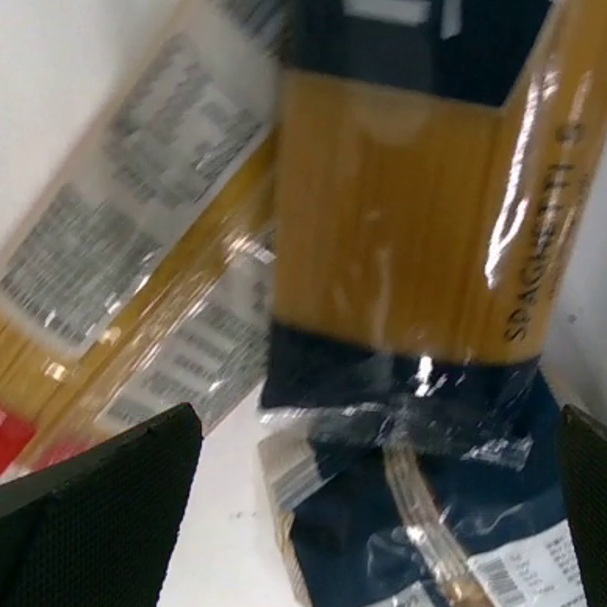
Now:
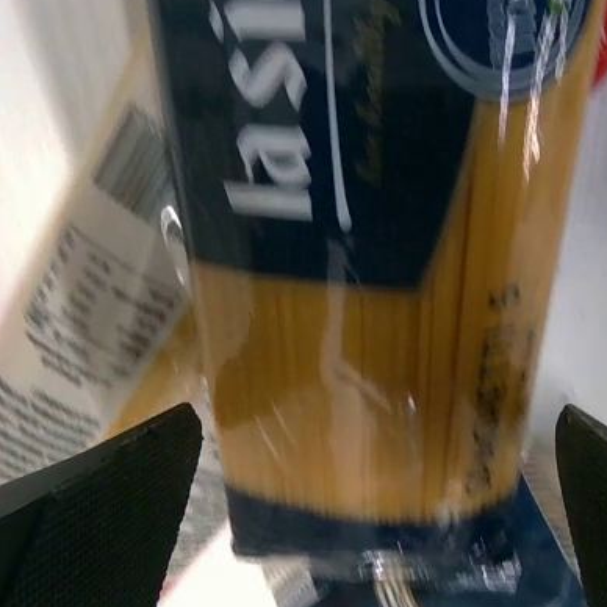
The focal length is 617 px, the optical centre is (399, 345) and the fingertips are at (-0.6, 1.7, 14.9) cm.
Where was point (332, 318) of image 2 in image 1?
[415, 132]
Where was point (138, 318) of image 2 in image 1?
[219, 139]
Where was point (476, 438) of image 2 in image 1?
[522, 281]
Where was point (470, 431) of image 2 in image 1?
[518, 272]
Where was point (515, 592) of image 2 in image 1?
[523, 469]
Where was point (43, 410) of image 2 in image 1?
[102, 230]
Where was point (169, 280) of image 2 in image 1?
[258, 102]
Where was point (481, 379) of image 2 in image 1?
[537, 217]
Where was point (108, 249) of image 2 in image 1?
[209, 62]
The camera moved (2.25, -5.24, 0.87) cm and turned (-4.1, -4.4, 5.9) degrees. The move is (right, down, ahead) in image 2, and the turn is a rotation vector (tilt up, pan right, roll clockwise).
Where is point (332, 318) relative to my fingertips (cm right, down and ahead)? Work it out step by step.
Match in image 1: (415, 132)
Lens distortion: small
Corrected for the turn = (415, 132) rotated by (4.1, 4.4, -5.9) degrees = (439, 77)
Shift in y = 77 - 318 = -241 px
Pixels from centre = 77 - 345 = -268 px
Depth = (focal length · move down - pixels from centre · move ahead) / shift = (617 · (-5.24) - (-268) · 0.87) / (-241) = (-3233.08 - (-233.16)) / (-241) = -2999.92 / (-241) = 12.4 cm
Right of the camera = (x - centre x) · depth / focal length = (332 - 399) · 12.4 / 617 = -1.3 cm
Down from the camera = (y - centre y) · depth / focal length = (318 - 345) · 12.4 / 617 = -0.5 cm
From the fingertips = (right, down, depth) - fingertips = (-1.3, -0.5, 12.4) - (-0.6, 1.7, 14.9) = (-0.7, -2.2, -2.5) cm
If I closed now, would that point be between the fingertips? no
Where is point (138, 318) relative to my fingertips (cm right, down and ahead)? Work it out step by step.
Match in image 1: (219, 139)
Lens distortion: small
Corrected for the turn = (219, 139) rotated by (4.1, 4.4, -5.9) degrees = (243, 111)
Shift in y = 111 - 318 = -207 px
Pixels from centre = 111 - 345 = -234 px
Depth = (focal length · move down - pixels from centre · move ahead) / shift = (617 · (-5.24) - (-234) · 0.87) / (-207) = (-3233.08 - (-203.58)) / (-207) = -3029.5 / (-207) = 14.6 cm
Right of the camera = (x - centre x) · depth / focal length = (138 - 399) · 14.6 / 617 = -6.2 cm
Down from the camera = (y - centre y) · depth / focal length = (318 - 345) · 14.6 / 617 = -0.6 cm
From the fingertips = (right, down, depth) - fingertips = (-6.2, -0.6, 14.6) - (-0.6, 1.7, 14.9) = (-5.6, -2.3, -0.3) cm
If I closed now, would that point be between the fingertips? no
